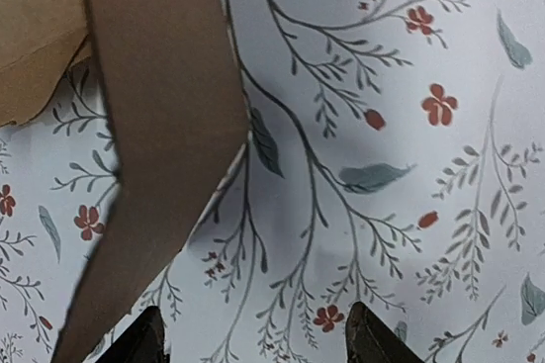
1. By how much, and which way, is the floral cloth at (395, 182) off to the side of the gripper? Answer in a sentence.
To line the gripper up with the floral cloth at (395, 182), it needs to move 0.058 m right.
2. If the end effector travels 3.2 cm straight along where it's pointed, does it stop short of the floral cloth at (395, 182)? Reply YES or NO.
YES
